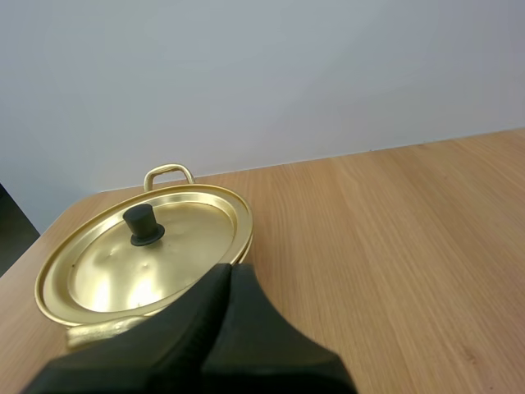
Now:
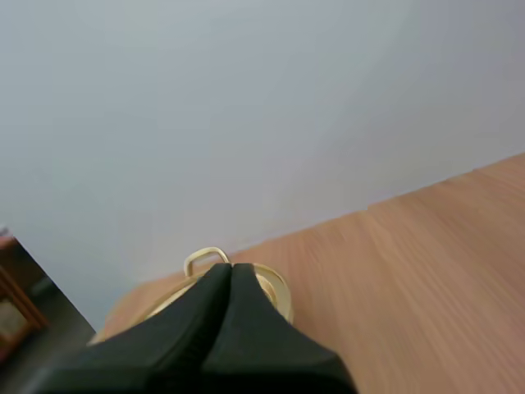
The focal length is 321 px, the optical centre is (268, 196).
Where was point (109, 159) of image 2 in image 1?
[71, 46]
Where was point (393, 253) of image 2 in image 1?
[358, 202]
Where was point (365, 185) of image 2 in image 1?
[344, 133]
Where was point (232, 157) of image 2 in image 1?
[213, 73]
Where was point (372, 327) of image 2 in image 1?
[325, 266]
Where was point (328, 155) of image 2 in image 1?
[314, 93]
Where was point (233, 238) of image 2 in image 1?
[200, 162]
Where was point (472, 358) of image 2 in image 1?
[410, 304]
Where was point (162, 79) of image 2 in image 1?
out of view
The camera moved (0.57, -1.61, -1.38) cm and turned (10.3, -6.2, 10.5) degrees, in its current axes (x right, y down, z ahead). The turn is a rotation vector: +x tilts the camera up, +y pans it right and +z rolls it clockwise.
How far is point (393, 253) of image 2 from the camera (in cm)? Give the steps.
Same point in image 1: (358, 202)
Lens distortion: small
With the camera's turn undone = (358, 202) rotated by (-10.3, 6.2, -10.5) degrees = (403, 241)
Shift in y = 241 - 253 = -12 px
Pixels from centre = 241 - 196 = 45 px
Depth = (focal length * move down - pixels from centre * move ahead) / shift = (321 * (-1.61) - 45 * (-1.38)) / (-12) = (-516.81 - (-62.1)) / (-12) = -454.71 / (-12) = 37.9 cm
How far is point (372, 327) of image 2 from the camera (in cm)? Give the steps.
Same point in image 1: (325, 266)
Lens distortion: small
With the camera's turn undone = (325, 266) rotated by (-10.3, 6.2, -10.5) degrees = (384, 316)
Shift in x = 384 - 372 = 12 px
Pixels from centre = 384 - 268 = 116 px
Depth = (focal length * move right - pixels from centre * move ahead) / shift = (321 * 0.57 - 116 * (-1.38)) / 12 = (182.97 - (-160.08)) / 12 = 343.05 / 12 = 28.6 cm
